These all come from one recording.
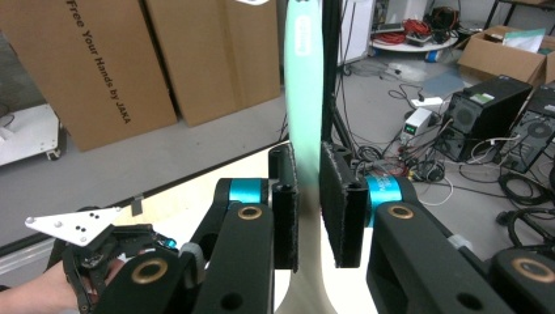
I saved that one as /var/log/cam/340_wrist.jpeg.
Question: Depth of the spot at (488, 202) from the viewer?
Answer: 132 cm

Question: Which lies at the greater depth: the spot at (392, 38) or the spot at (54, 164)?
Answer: the spot at (392, 38)

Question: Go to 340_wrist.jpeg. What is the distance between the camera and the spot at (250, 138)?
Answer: 176 cm

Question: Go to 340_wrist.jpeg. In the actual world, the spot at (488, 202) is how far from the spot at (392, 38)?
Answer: 164 cm

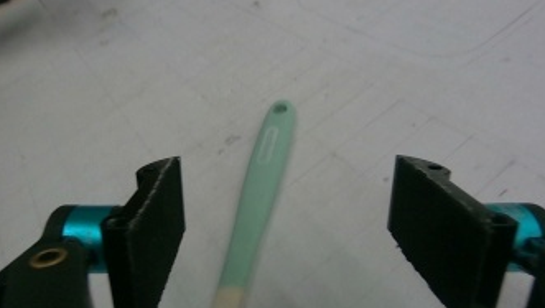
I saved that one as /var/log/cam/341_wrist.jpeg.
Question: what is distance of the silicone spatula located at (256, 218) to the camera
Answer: 16 cm

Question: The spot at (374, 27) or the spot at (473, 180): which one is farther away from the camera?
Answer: the spot at (374, 27)

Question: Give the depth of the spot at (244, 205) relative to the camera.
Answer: 17 cm

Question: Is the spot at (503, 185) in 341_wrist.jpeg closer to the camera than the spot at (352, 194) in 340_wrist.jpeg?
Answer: no

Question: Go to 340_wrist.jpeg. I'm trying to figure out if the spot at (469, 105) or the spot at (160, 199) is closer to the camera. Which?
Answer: the spot at (160, 199)

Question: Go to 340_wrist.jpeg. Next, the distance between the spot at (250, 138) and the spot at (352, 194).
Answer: 170 cm

